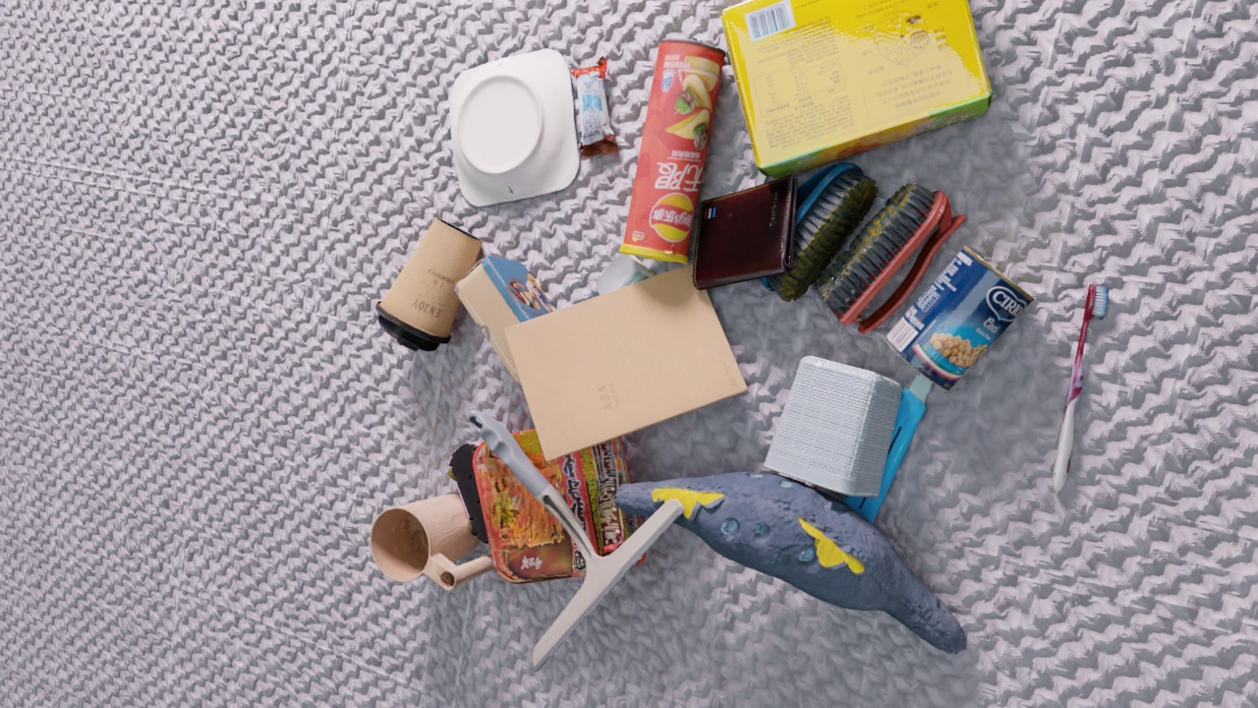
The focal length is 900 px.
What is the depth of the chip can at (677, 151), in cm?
91.3
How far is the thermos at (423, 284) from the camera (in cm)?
103.8
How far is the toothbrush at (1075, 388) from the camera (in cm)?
79.2
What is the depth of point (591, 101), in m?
0.960
